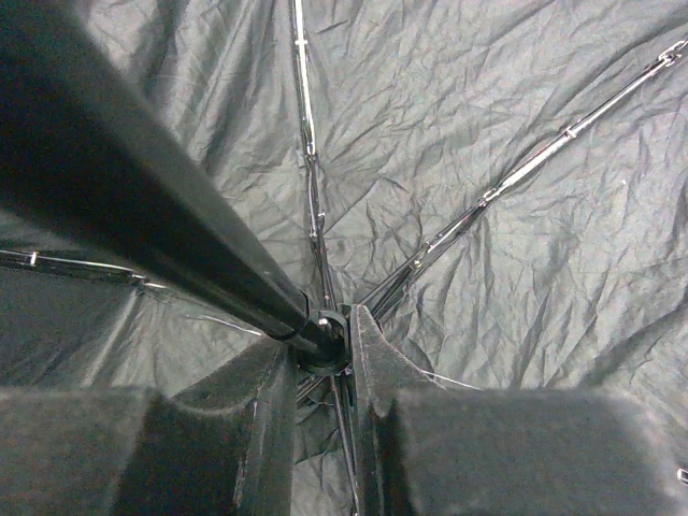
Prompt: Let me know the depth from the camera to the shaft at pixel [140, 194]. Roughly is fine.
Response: 4 cm

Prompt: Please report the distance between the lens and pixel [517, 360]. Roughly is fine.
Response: 27 cm

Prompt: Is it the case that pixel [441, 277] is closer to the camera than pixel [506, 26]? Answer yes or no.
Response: yes

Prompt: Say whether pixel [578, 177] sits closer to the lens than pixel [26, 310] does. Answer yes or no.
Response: no

